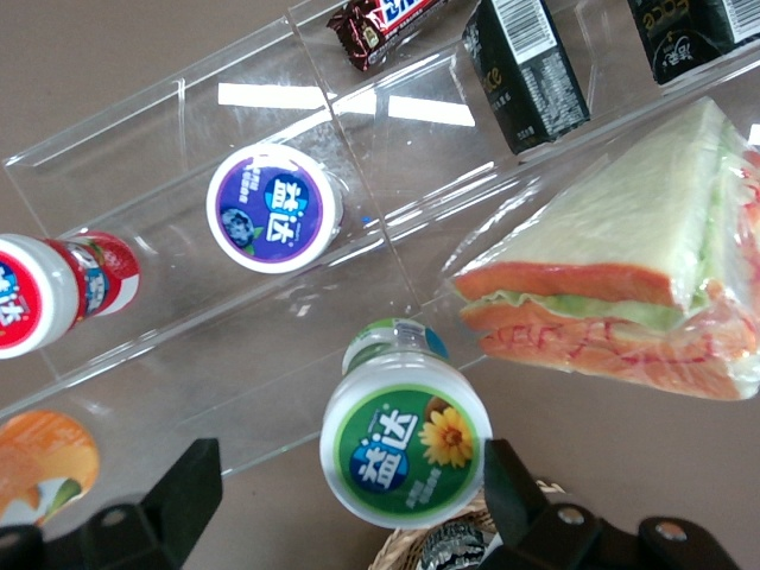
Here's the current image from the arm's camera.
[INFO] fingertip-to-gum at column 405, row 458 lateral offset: Right by 1.6cm
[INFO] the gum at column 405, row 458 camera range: 14.2cm
